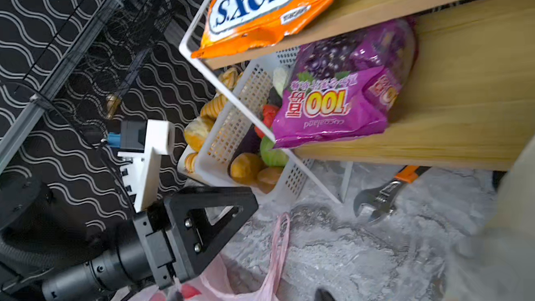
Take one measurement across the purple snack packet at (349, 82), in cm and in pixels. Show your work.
Real span ~ 12.8 cm
Endpoints: (283, 94), (408, 72)
Apparent span = sqrt((408 - 283)**2 + (94 - 72)**2) = 127 px
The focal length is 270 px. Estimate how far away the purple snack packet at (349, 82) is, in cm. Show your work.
Depth = focal length * real span / apparent span = 270 * 12.8 / 127 = 27.2 cm
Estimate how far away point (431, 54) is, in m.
0.315
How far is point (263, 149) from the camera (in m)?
0.542
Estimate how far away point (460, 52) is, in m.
0.294
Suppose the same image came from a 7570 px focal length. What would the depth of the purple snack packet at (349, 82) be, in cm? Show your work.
Depth = focal length * real span / apparent span = 7570 * 12.8 / 127 = 763.0 cm
